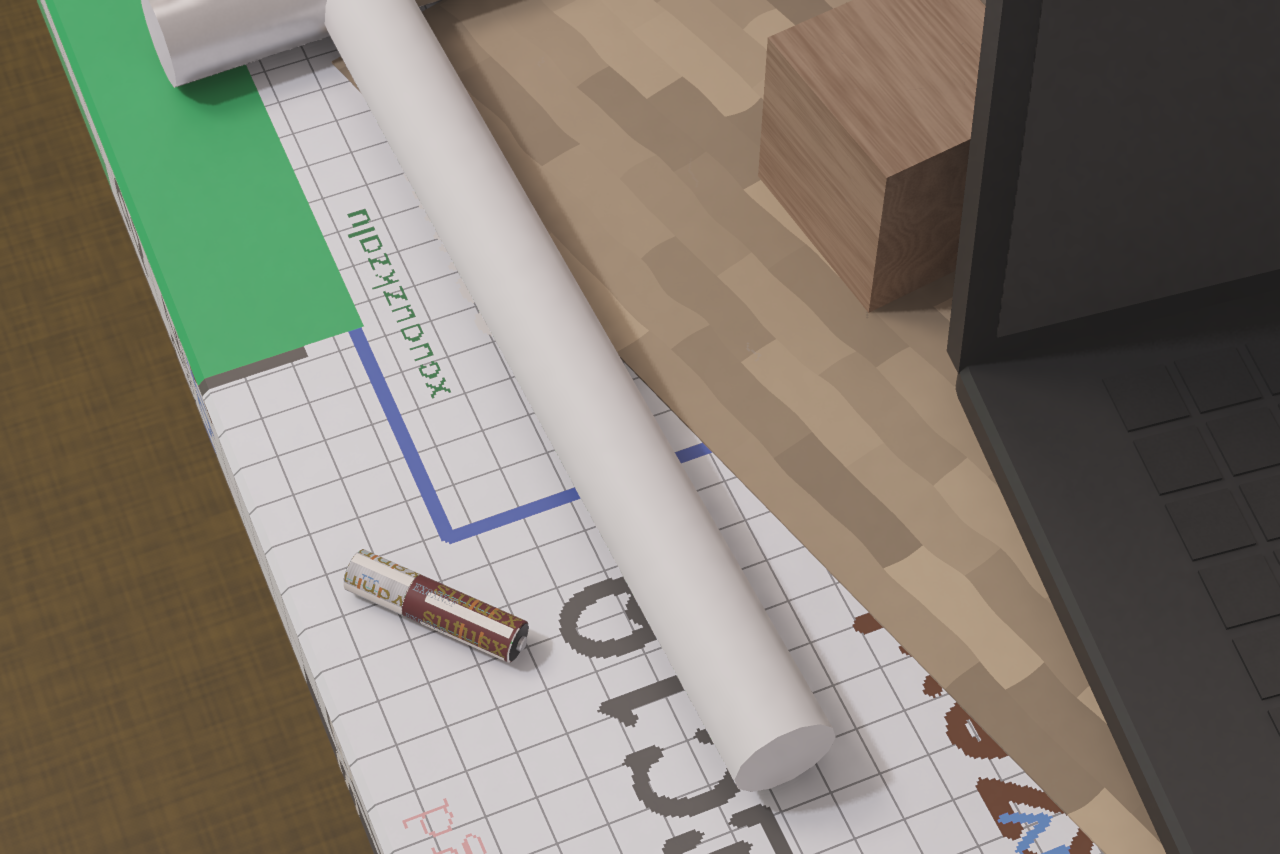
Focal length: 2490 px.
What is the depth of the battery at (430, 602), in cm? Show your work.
Actual size ≈ 4.6 cm
Edge pixels: (348, 566), (525, 645)
Size in the image = √((525 − 348)² + (645 − 566)²) = 194 px
Depth = focal length × actual size ÷ size in the image = 2490 × 4.6 ÷ 194 = 59.0 cm
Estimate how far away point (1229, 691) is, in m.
0.56
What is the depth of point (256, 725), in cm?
152.8
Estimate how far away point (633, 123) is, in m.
0.67
